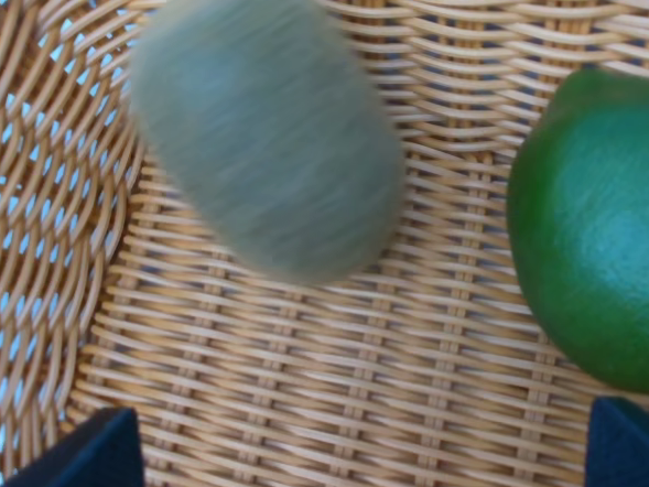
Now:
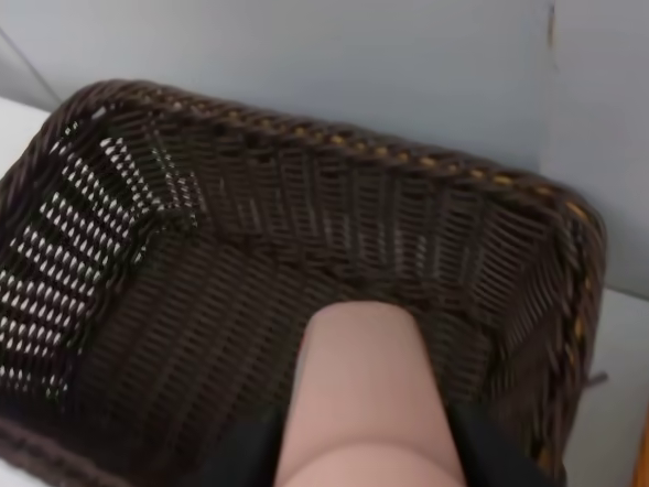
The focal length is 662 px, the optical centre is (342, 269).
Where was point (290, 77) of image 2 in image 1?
out of view
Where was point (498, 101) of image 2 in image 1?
out of view
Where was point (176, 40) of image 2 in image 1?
out of view
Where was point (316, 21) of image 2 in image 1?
out of view
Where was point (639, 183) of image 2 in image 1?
out of view
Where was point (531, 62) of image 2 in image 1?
out of view
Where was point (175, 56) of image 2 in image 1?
out of view
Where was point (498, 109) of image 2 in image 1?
out of view
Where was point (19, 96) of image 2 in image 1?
out of view
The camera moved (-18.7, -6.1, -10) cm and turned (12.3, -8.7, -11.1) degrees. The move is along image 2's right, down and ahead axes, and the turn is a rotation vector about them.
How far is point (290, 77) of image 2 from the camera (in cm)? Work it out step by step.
In image 1: out of view, so can't triangulate
Estimated depth ≈ 39.9 cm
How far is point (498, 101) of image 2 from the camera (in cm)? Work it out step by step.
In image 1: out of view, so can't triangulate
Estimated depth ≈ 33.7 cm
